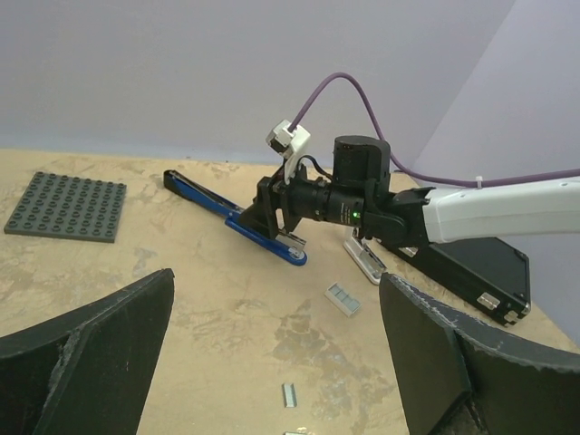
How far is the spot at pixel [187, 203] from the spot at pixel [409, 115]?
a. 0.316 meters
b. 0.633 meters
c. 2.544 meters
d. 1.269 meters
b.
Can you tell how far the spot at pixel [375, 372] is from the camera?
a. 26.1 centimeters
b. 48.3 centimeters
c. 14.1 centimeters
b.
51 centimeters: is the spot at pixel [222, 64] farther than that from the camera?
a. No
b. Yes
b.
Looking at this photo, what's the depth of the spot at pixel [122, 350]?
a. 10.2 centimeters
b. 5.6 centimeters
a.
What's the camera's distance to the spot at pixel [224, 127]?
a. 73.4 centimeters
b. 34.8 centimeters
a.
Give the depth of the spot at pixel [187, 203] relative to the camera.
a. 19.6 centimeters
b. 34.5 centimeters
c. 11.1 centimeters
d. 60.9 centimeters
d.
